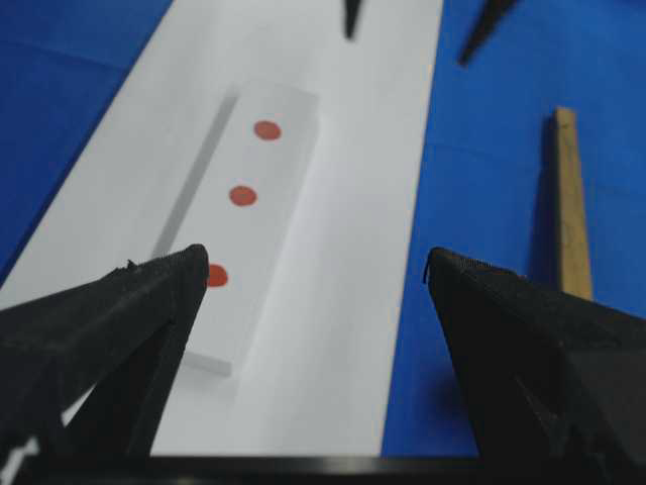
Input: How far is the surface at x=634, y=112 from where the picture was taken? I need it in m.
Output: 0.528 meters
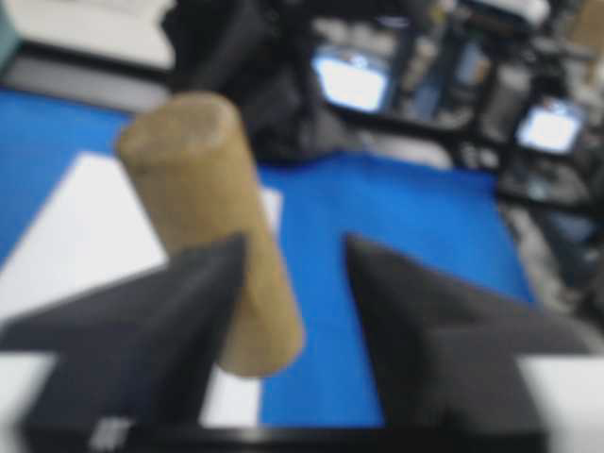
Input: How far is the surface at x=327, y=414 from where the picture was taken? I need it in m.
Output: 0.427 meters
